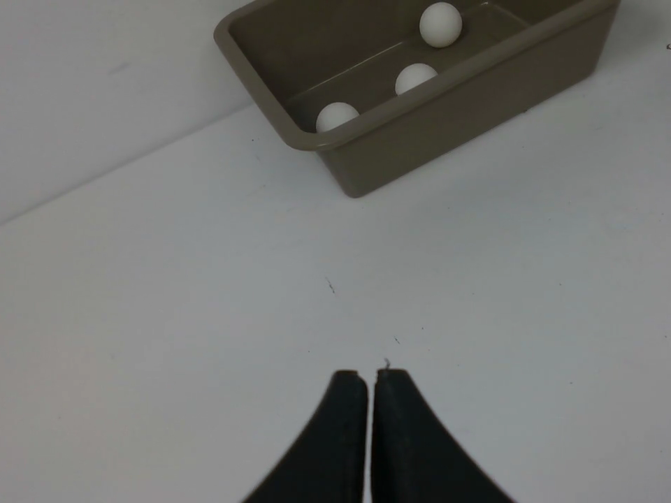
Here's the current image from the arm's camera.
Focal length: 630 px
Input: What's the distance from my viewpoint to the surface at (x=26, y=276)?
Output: 21.6 inches.
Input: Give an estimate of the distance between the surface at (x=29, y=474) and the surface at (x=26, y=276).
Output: 7.5 inches.
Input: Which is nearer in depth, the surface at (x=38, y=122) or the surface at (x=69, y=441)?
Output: The surface at (x=69, y=441).
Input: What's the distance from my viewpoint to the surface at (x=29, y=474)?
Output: 16.5 inches.
